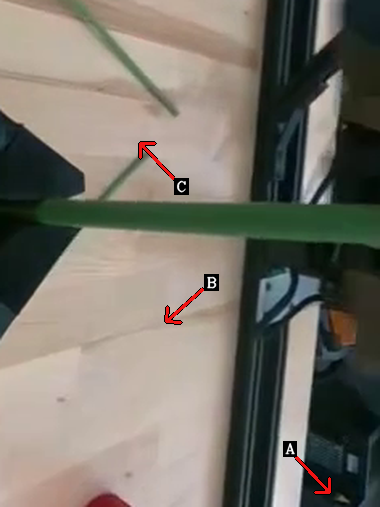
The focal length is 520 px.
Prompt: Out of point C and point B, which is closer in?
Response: point C

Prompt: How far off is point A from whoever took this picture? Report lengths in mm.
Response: approximately 2024 millimetres

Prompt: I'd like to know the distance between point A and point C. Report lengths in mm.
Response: approximately 1926 millimetres

